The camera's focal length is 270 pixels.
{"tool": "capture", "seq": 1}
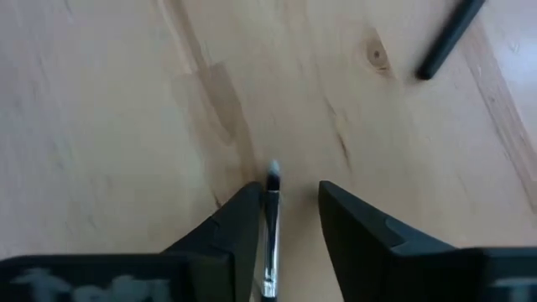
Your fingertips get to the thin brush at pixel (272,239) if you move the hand 8 millimeters to the left, 14 millimeters down and 9 millimeters back.
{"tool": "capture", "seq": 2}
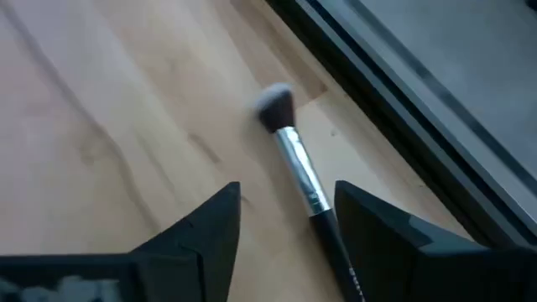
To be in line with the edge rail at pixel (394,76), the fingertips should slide 65 millimeters to the right.
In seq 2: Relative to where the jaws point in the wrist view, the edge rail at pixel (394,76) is 39 millimeters up.
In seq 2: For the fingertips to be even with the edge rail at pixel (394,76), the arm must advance 69 millimeters.
